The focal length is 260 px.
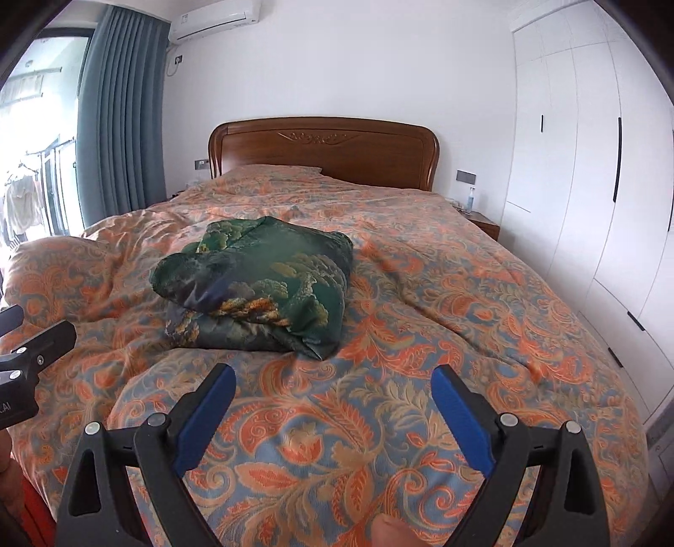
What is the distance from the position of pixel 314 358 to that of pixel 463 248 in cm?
58.8

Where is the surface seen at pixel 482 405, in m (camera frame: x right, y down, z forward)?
(0.056, 0.042, 0.077)

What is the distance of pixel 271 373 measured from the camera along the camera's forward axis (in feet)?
0.898

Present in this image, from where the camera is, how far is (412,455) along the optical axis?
190mm

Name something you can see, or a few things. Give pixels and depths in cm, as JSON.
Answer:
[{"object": "white wall", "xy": [337, 71], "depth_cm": 143.8}]

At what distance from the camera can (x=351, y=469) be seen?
0.178 metres

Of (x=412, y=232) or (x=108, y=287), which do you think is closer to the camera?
(x=108, y=287)

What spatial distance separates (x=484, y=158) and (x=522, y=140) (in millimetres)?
403

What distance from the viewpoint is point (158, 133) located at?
1663 mm

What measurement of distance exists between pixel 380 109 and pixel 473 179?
93.1cm

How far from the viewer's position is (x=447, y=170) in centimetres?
176.1

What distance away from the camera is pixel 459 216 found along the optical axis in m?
1.127

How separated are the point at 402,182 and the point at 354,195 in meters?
0.612

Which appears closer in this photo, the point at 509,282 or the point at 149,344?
the point at 149,344

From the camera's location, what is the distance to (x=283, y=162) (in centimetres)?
174.9

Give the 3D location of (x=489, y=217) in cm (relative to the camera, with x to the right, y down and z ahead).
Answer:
(138.2, -65.3, 189.2)

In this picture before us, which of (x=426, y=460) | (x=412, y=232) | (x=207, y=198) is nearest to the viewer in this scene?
(x=426, y=460)

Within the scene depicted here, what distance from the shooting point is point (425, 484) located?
16.2 centimetres
